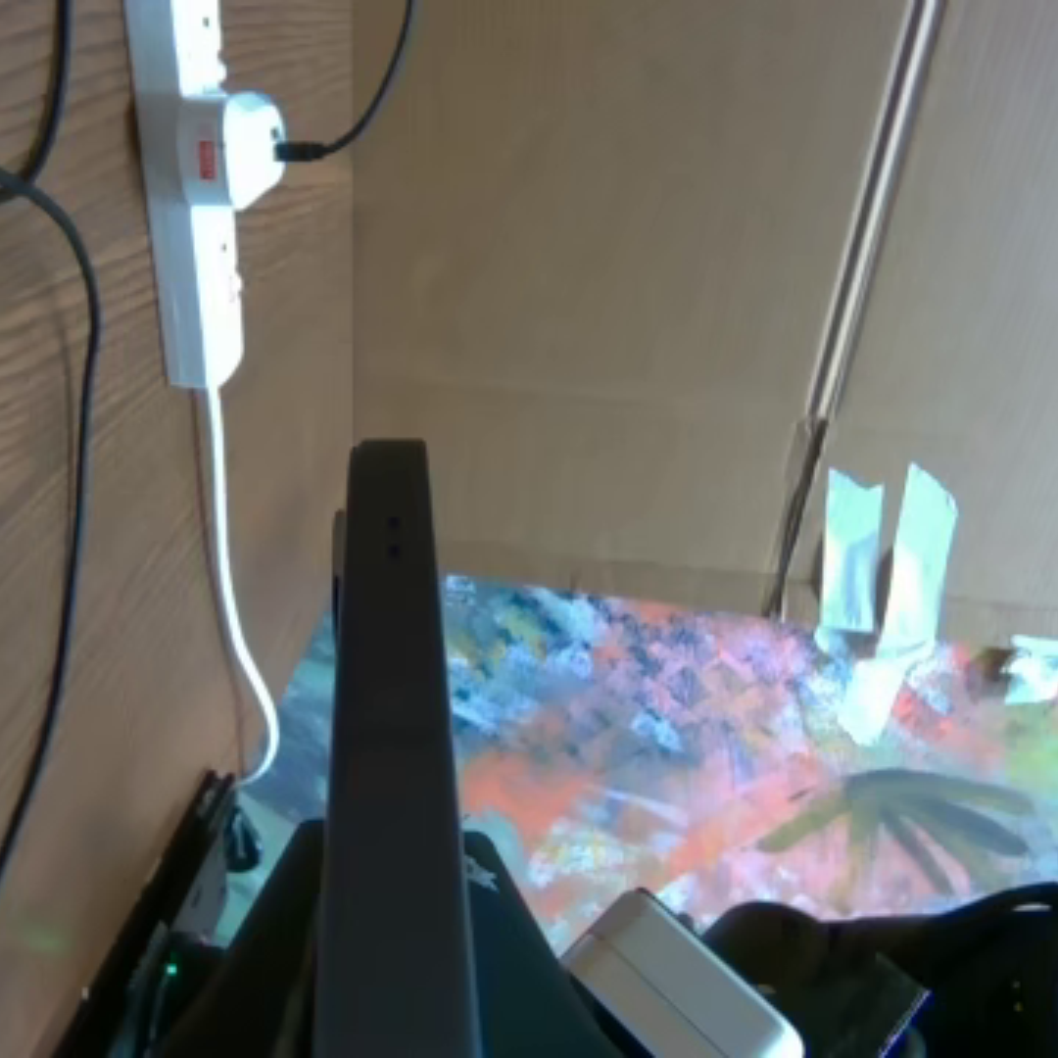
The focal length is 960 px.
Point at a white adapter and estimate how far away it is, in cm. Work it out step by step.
Location: (213, 133)
Opposite edges: (149, 196), (277, 182)
Apparent size = √((277 - 149)² + (196 - 182)²) = 129 px
True size ≈ 6.3 cm
Depth = focal length × true size / apparent size = 960 × 6.3 / 129 = 46.9 cm
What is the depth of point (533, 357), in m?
0.878
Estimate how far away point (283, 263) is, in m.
0.687
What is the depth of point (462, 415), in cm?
91.9
